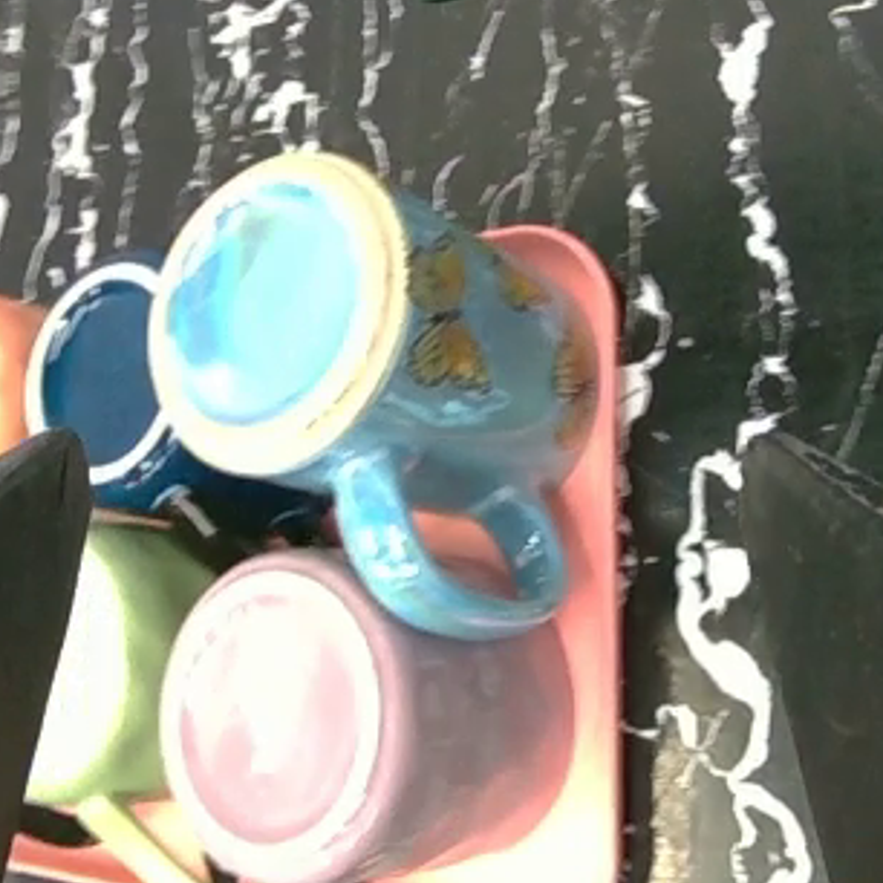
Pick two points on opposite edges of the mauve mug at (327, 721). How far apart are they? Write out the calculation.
True span ≈ 11.4 cm
Opposite edges: (163, 721), (572, 721)
Span in the image = 572 − 163 = 409 px
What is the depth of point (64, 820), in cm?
40.3
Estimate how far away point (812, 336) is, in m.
0.322
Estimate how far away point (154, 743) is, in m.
0.319
